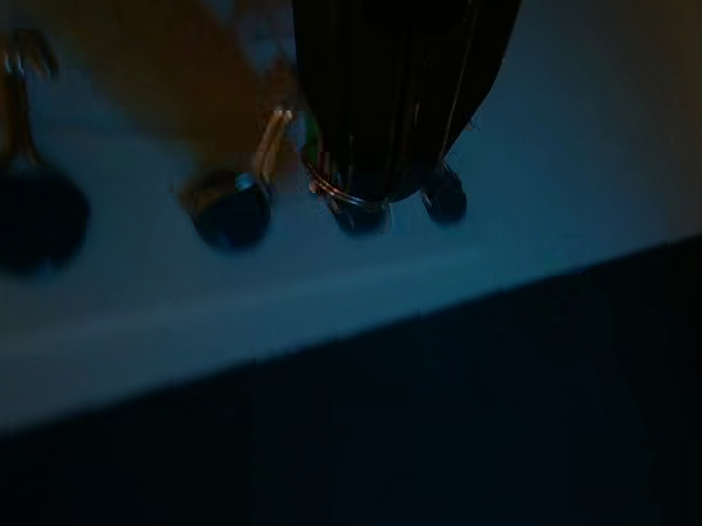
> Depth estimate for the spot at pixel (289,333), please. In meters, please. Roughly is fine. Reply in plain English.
From the lens, the spot at pixel (289,333) is about 0.13 m away.
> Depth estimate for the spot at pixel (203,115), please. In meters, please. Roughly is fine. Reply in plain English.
From the lens, the spot at pixel (203,115) is about 0.11 m away.
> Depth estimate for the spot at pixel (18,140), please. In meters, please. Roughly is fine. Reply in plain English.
From the lens, the spot at pixel (18,140) is about 0.09 m away.
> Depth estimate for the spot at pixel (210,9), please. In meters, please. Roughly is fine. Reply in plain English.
From the lens, the spot at pixel (210,9) is about 0.12 m away.
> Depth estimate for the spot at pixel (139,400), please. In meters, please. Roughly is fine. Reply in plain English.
From the lens, the spot at pixel (139,400) is about 0.10 m away.
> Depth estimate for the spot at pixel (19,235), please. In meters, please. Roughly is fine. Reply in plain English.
From the lens, the spot at pixel (19,235) is about 0.09 m away.
